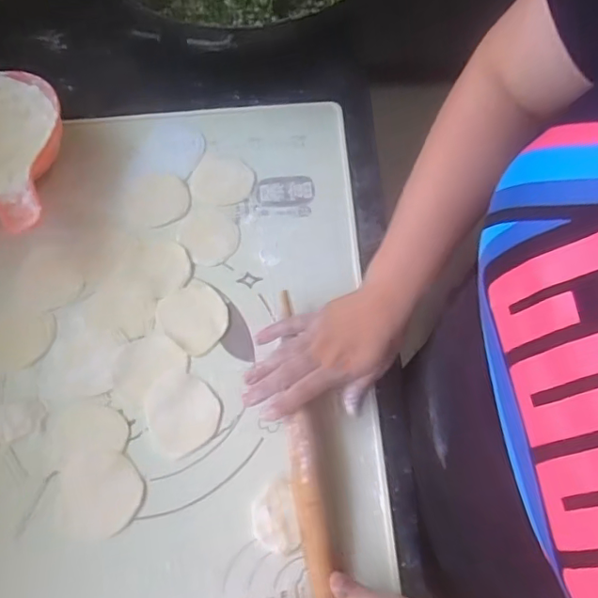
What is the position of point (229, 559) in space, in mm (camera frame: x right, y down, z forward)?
(-57, 213, 447)

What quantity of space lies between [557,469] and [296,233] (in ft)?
1.30

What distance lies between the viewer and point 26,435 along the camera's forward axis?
49.2cm

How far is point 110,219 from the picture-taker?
589 millimetres

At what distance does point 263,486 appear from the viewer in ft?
1.53

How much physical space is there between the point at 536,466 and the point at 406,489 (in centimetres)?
25.6

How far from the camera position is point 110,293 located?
1.806ft

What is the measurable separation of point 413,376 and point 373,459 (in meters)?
0.08

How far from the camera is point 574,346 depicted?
0.701 ft

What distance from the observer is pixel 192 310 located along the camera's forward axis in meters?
0.54

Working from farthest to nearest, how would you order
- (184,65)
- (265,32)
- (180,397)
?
(184,65) → (265,32) → (180,397)

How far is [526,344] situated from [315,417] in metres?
0.26

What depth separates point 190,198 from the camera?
23.44 inches

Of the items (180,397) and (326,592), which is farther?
(180,397)

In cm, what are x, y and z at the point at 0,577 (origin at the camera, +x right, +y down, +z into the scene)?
(-24.3, 22.7, 44.6)

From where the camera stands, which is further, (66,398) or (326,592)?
(66,398)

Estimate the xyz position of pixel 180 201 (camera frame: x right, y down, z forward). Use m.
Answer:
(-0.129, -0.105, 0.593)

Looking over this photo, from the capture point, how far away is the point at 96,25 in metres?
0.71

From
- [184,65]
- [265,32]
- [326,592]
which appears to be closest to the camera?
[326,592]

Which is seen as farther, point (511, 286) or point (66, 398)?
point (66, 398)

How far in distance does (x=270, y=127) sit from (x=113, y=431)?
1.219 feet

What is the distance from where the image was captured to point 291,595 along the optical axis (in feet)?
1.42

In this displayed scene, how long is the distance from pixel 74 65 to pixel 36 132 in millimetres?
145
